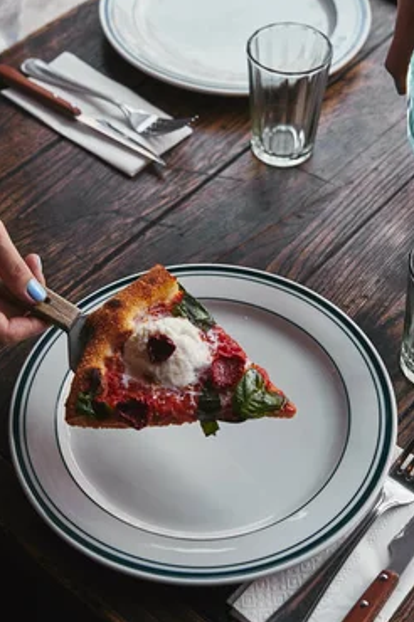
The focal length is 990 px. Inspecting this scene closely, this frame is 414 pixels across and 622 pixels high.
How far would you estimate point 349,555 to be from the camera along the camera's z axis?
955mm

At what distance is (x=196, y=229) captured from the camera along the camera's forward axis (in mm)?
1274

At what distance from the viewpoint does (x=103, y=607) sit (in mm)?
927

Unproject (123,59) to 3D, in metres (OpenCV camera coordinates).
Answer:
(-0.12, -0.38, 1.49)

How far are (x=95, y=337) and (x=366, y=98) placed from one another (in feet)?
2.12

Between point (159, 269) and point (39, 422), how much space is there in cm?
21

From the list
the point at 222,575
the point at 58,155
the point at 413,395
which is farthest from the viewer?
the point at 58,155

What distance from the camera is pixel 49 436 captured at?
103 cm

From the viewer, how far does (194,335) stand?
104cm

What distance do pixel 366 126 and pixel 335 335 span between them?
43 centimetres

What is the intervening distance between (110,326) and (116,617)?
29cm

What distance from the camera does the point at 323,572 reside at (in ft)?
3.10

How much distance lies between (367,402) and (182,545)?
251mm

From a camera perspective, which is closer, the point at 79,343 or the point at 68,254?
the point at 79,343

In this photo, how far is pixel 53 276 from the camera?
1.22 meters

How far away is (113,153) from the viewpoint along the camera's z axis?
1.35m

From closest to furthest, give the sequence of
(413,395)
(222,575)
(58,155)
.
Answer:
1. (222,575)
2. (413,395)
3. (58,155)

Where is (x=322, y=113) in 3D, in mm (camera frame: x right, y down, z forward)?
(168, -287, 1428)

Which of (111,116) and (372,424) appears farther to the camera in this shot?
(111,116)

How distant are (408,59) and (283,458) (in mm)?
610

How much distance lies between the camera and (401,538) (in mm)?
964

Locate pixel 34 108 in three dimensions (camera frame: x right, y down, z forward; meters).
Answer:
(-0.24, -0.29, 1.41)

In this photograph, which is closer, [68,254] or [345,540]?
[345,540]
